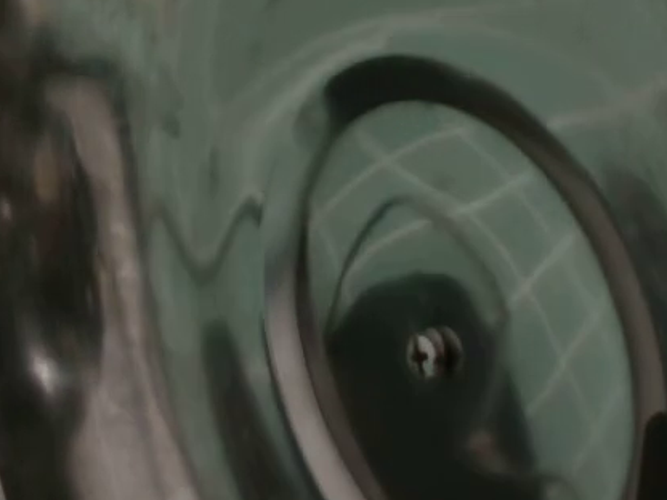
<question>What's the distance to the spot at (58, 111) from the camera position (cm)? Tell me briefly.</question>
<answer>Somewhere near 19.4 cm.</answer>
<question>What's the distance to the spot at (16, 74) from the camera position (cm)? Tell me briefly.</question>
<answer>Depth: 19.1 cm.</answer>
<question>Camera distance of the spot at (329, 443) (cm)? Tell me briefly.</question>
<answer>About 19.0 cm from the camera.</answer>
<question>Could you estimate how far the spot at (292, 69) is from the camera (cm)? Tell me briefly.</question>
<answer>Depth: 17.9 cm.</answer>
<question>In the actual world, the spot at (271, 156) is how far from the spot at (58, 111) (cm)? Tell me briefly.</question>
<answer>About 4.3 cm.</answer>
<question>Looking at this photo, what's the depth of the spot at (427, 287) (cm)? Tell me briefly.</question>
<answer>Approximately 18.1 cm.</answer>
